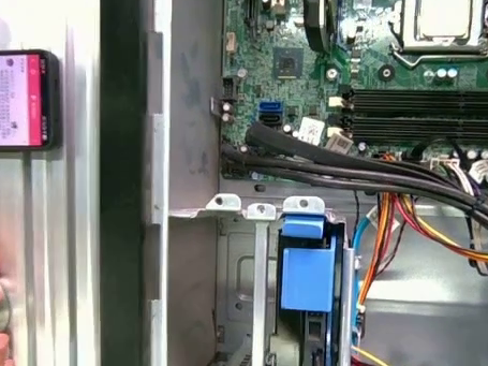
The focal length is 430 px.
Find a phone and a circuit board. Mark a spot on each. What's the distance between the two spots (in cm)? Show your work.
Phone: pixel (4, 91), depth ≈ 34.4 cm
Circuit board: pixel (268, 56), depth ≈ 31.2 cm
Gap in the image plane ≈ 21.9 cm
Depth gap = 34.4 − 31.2 = 3.2 cm
Distance = √(gap in the image plane² + depth gap²) = √(21.9² + 3.2²) = 22.1 cm
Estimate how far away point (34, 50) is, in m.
0.338
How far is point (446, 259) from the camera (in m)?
0.326
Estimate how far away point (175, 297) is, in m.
0.251
